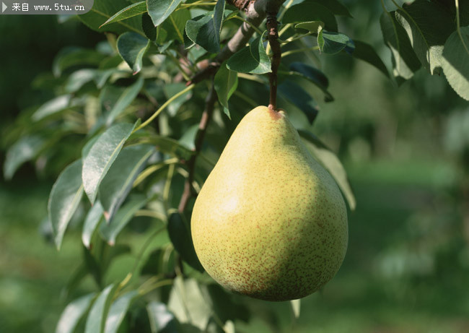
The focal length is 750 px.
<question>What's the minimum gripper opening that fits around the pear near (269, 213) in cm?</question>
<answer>7.6</answer>
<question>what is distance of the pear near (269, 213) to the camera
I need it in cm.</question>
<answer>35.6</answer>
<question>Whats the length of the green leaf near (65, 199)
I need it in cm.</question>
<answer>5.3</answer>
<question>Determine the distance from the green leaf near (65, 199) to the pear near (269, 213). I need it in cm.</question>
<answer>15.1</answer>
